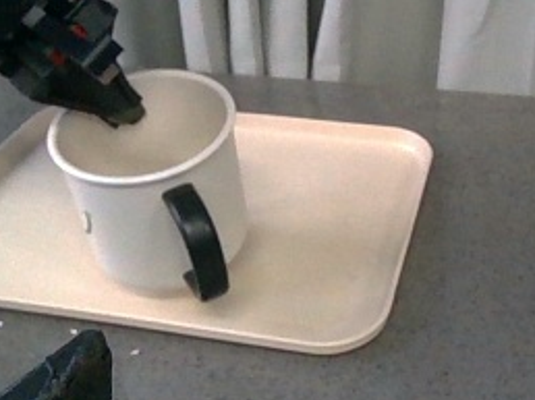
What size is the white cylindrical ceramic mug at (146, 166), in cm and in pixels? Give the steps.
True size ≈ 12.6 cm
Opposite edges: (136, 74), (160, 293)
Apparent size = √((160 − 136)² + (293 − 74)²) = 220 px
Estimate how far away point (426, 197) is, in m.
0.562
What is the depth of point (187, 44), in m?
0.711
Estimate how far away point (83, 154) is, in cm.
45.7
